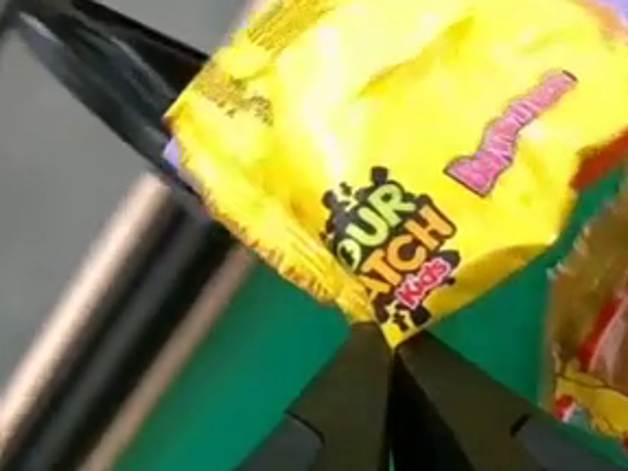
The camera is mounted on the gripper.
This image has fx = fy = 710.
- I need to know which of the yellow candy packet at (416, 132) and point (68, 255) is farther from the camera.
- Point (68, 255) is more distant.
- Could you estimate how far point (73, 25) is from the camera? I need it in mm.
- The camera is 197 millimetres from point (73, 25).
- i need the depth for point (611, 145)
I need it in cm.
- 9.5 centimetres or so.
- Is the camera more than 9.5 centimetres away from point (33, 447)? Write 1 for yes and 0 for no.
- 1
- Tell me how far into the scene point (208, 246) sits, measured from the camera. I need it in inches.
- About 8.0 inches from the camera.
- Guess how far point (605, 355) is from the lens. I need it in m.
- Estimated at 0.151 metres.
